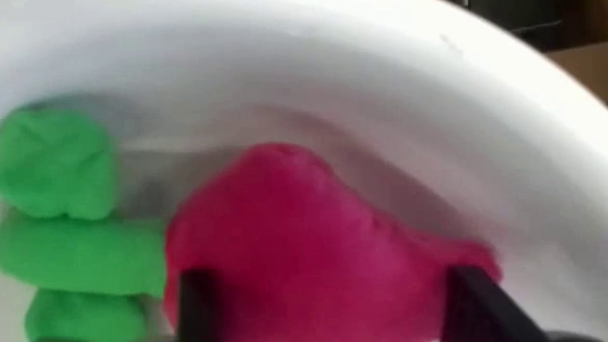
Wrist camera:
**Question:** Checking: how far is the spot at pixel (570, 175) from my camera right now? Tell me briefly.
**Answer:** Depth: 15 centimetres.

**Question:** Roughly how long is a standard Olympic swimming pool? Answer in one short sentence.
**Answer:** A standard Olympic swimming pool is 50 metres long.

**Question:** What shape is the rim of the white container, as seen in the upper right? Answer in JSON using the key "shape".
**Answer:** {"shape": "curved"}

**Question:** What's the spatial distance between the spot at pixel (414, 80) and the spot at pixel (534, 266)? Tell me briefly.
**Answer:** Best guess: 6 centimetres.

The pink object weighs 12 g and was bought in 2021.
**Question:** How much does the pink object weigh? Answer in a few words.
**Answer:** 12 g

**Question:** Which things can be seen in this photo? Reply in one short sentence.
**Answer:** A soft-looking pink object and some green pieces lie in a white, curved container, with dark gripper tips at the bottom edge.

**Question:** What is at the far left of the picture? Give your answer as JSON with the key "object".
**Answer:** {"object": "green soft-looking pieces"}

**Question:** How far does the spot at pixel (570, 175) sit from the point at (311, 238)? Tell me briefly.
**Answer:** Just about 5 centimetres.

